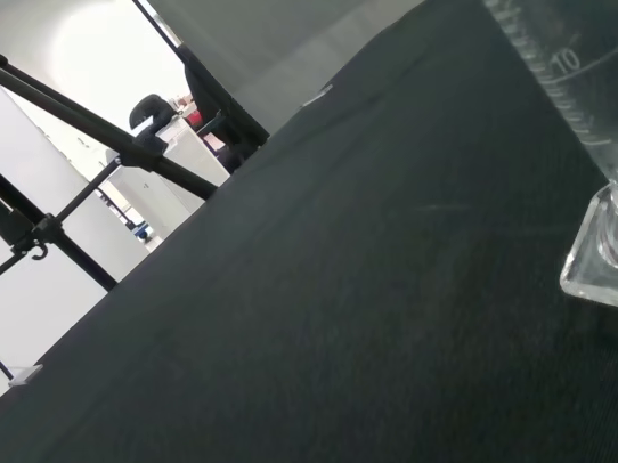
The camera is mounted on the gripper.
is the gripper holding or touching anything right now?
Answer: no gripper fingers are clearly visible, so i can't tell if it's holding or touching anything.
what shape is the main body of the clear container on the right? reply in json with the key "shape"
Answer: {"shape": "cylinder"}
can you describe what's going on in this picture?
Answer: it's a tilted view across a dark, cloth-like surface, with part of a clear measuring cylinder at the right edge. in the upper left there are black poles with clamps or joints, and behind them a bright room with white and grey surfaces and some clutter.
In this picture, how far from the camera is the spot at [27, 222] (cm)?
Answer: 79.0 centimeters
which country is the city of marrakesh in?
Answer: marrakesh is in morocco.
